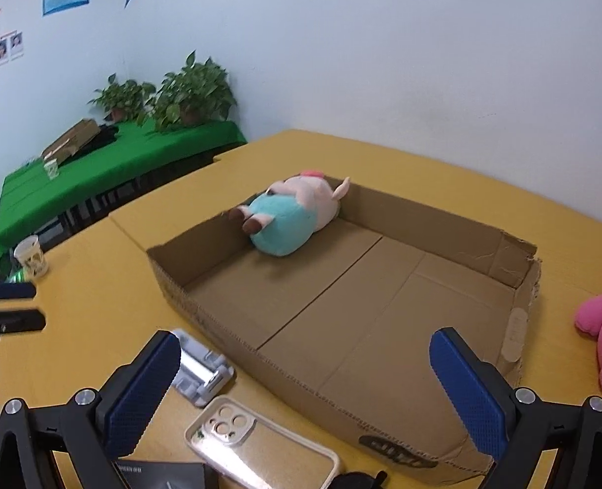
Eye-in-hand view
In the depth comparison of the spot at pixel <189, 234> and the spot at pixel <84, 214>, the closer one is the spot at pixel <189, 234>.
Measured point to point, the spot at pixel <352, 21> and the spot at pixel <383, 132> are 39.8 centimeters apart.
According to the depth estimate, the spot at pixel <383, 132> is 93.0 centimeters from the camera.
